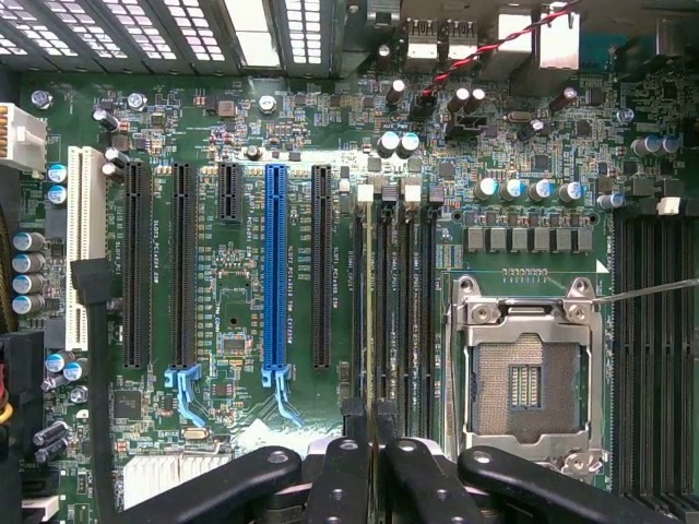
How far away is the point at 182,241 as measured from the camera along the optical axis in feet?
0.634

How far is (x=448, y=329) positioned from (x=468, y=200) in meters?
0.061

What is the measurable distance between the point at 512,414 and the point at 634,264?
93mm

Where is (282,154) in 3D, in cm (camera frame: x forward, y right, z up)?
(19.9, -3.1, 5.2)

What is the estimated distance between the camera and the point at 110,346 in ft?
0.635

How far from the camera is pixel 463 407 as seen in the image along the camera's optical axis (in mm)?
200

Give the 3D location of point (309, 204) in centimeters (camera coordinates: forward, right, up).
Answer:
(19.9, -1.8, 2.9)

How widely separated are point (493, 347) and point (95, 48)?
0.214 metres

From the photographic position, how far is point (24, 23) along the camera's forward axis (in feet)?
0.520

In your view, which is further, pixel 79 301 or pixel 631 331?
pixel 631 331

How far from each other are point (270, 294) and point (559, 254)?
0.138m

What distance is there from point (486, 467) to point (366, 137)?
0.493 ft

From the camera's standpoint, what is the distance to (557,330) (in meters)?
0.200

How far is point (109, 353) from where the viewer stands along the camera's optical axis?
0.193 metres

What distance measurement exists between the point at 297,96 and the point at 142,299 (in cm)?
11.6

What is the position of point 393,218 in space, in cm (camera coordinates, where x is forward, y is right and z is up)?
(19.5, 2.1, 2.2)

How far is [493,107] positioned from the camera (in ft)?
0.671

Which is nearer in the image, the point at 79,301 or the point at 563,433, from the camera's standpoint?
the point at 79,301

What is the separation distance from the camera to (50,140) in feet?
0.632

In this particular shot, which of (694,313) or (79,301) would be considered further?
(694,313)

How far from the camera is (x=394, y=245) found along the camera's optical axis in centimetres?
19.9
